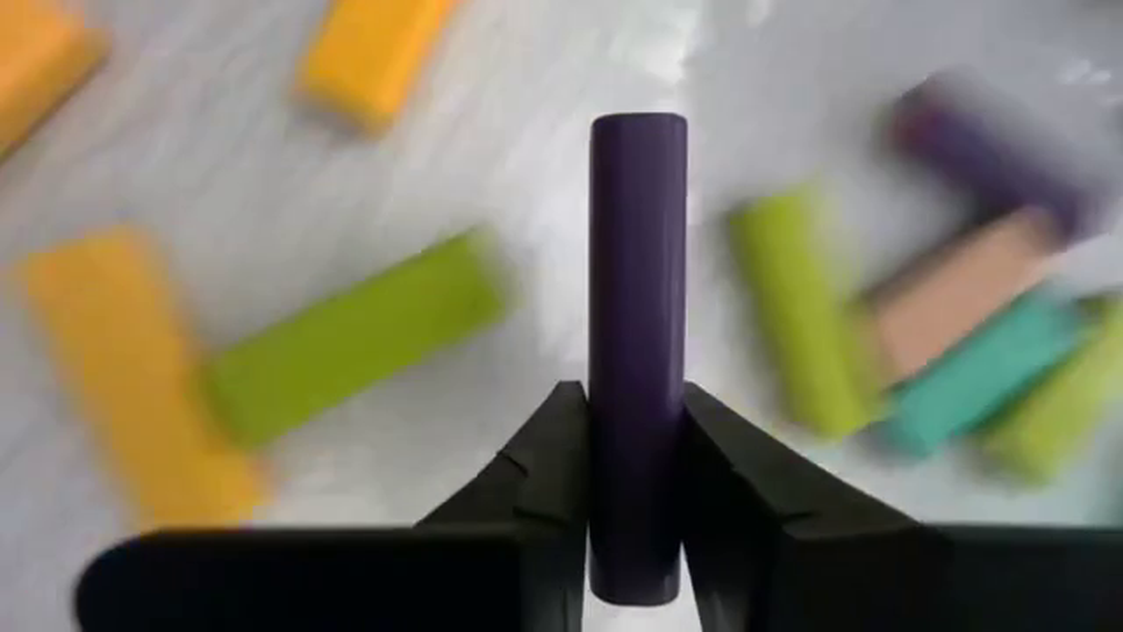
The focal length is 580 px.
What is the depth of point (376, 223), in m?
0.16
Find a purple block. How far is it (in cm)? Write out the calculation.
Location: (636, 283)
Edges: (590, 359), (683, 360)
Apparent span = √((683 − 590)² + (360 − 359)²) = 93 px
Actual span ≈ 1.4 cm
Distance = focal length × actual span ÷ apparent span = 580 × 1.4 ÷ 93 = 8.7 cm
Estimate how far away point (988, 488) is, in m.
0.20
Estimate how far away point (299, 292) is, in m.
0.15
